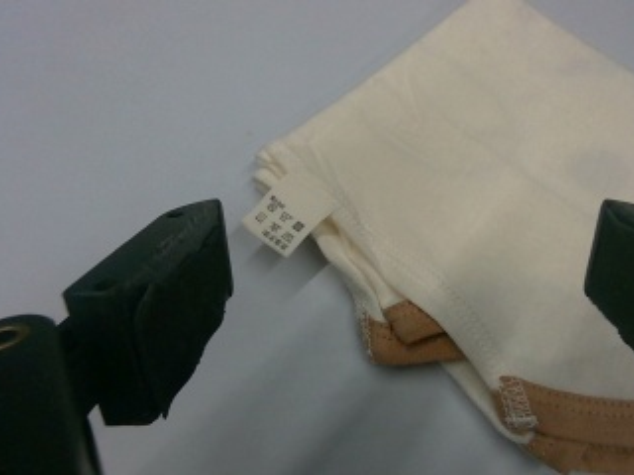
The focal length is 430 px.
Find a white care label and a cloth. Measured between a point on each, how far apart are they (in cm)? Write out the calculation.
White care label: at (298, 202), depth ≈ 13.5 cm
Cloth: at (466, 157), depth ≈ 15.9 cm
Offset in the image plane ≈ 6.1 cm
Depth offset = 15.9 − 13.5 = 2.4 cm
Total distance = √(offset in the image plane² + depth offset²) = √(6.1² + 2.4²) = 6.6 cm
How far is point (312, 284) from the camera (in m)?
0.135
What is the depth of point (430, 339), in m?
0.123
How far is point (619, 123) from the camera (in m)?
0.171
